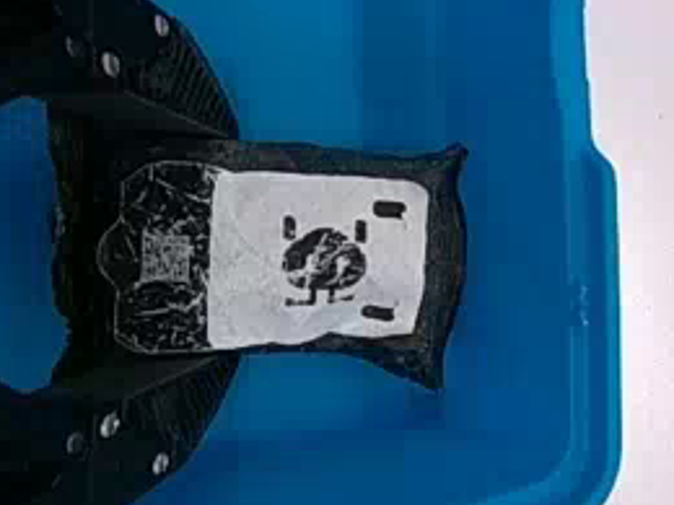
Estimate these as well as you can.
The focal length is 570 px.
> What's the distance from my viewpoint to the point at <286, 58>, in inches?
8.5in
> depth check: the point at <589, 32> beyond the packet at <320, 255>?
Yes
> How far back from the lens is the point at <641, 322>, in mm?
273mm
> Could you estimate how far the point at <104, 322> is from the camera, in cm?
17.5cm
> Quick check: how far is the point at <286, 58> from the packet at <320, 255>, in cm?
8.2cm
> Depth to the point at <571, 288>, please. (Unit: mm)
175mm
